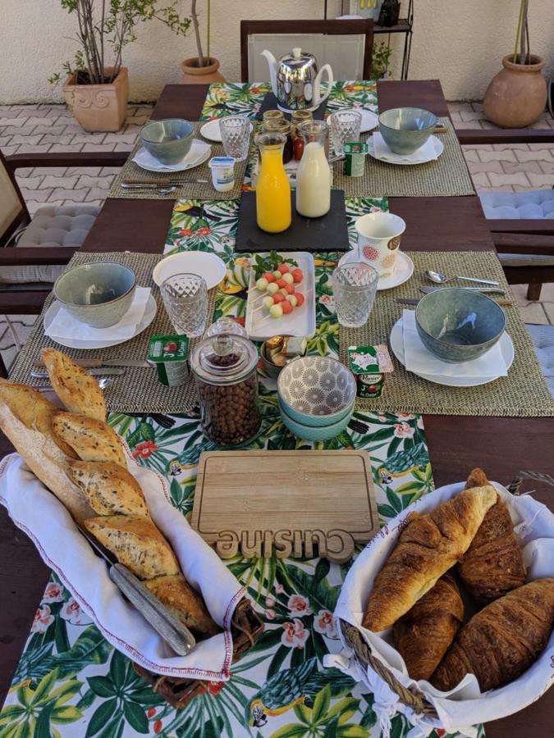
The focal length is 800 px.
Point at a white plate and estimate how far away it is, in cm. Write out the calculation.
Position in the image: (444, 379)
Edge pixels: (393, 353), (508, 367)
Apparent size = √((508 − 393)² + (367 − 353)²) = 116 px
Physical size ≈ 18.7 cm
Distance from the camera = focal length × physical size ÷ apparent size = 800 × 18.7 ÷ 116 = 129.0 cm
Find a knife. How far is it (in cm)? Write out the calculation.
Position in the image: (146, 602)
Edge pixels: (79, 526), (189, 651)
Apparent size = √((189 − 79)² + (651 − 526)²) = 167 px
Physical size ≈ 18.9 cm
Distance from the camera = focal length × physical size ÷ apparent size = 800 × 18.9 ÷ 167 = 90.5 cm
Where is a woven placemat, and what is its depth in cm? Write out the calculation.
Position in the image: (133, 380)
Edge pixels: (44, 302), (197, 396)
Apparent size = √((197 − 44)² + (396 − 302)²) = 180 px
Physical size ≈ 29.1 cm
Distance from the camera = focal length × physical size ÷ apparent size = 800 × 29.1 ÷ 180 = 129.3 cm
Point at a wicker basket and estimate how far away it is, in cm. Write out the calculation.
Position in the image: (197, 686)
Edge pixels: (161, 696), (259, 619)
Apparent size = √((259 − 161)² + (696 − 619)²) = 125 px
Physical size ≈ 14.4 cm
Distance from the camera = focal length × physical size ÷ apparent size = 800 × 14.4 ÷ 125 = 92.2 cm
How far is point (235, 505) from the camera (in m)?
1.10
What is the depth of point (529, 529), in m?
0.99
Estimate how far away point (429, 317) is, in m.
1.31
